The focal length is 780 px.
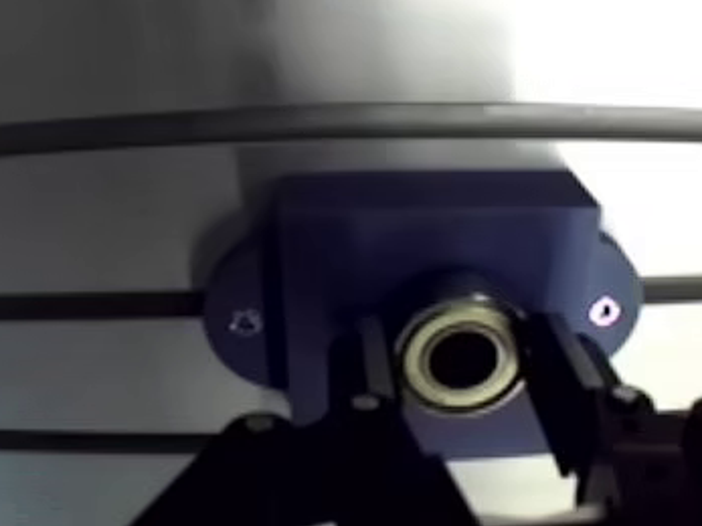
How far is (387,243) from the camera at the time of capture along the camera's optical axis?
0.574 feet

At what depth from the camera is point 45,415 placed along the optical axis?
0.739 feet

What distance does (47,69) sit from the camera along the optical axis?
17.6 cm

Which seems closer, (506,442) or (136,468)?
(506,442)

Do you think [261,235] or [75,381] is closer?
[261,235]

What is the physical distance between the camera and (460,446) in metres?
0.197

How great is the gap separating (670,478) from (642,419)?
24mm

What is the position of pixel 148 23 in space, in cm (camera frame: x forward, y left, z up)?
(17.3, 4.7, 5.7)

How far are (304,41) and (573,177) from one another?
7.4cm

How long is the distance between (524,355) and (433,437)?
0.114ft

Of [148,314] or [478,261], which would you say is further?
[148,314]

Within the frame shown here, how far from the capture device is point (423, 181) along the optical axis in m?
0.186

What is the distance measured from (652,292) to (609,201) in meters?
0.036

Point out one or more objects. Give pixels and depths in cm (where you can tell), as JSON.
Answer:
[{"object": "metal ring bearing", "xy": [464, 357]}, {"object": "dark blue housing", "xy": [342, 245], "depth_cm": 17.5}]

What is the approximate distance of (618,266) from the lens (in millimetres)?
200

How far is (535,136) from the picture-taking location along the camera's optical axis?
0.193 meters

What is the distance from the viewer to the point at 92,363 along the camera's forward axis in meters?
0.217

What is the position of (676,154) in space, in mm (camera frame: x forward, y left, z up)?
(195, -88, 29)
